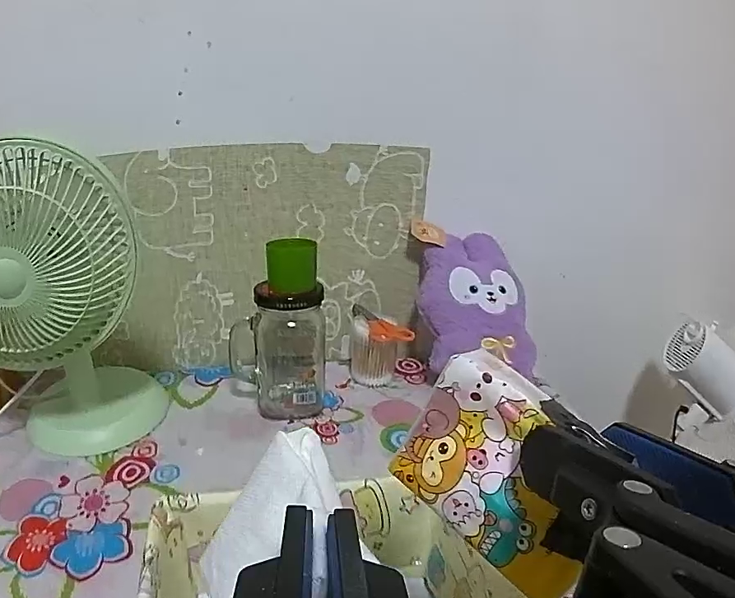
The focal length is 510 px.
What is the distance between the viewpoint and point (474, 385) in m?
0.15

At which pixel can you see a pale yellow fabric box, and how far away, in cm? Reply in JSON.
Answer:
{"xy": [175, 554], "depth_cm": 25.9}

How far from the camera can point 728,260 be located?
0.80 metres

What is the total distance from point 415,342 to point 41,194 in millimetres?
505

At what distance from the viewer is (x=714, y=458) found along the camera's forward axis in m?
0.64

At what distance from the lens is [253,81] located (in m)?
0.54

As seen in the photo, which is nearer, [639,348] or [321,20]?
[321,20]

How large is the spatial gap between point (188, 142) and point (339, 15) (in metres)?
0.23

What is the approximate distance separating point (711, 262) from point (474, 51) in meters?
0.58

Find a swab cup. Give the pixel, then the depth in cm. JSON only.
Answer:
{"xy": [374, 358], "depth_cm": 60.1}

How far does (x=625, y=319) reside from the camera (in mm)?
778

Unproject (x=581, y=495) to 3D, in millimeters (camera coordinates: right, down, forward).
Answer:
(50, 42, 101)

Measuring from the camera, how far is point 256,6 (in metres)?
0.51

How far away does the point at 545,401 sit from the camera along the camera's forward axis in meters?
0.14

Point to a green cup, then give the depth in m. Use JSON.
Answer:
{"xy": [291, 264], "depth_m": 0.491}

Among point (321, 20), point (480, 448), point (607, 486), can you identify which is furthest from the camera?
point (321, 20)

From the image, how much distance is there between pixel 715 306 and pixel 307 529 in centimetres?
100.8

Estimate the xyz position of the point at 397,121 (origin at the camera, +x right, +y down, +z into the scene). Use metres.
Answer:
(0.041, -0.220, 0.600)

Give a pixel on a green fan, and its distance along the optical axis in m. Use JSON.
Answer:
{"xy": [19, 258], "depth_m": 0.328}

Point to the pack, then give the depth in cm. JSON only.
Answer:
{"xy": [472, 456], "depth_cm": 14.5}

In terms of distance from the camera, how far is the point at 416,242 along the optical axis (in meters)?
0.66

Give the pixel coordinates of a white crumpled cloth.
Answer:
(284, 497)

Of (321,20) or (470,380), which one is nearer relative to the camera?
(470,380)
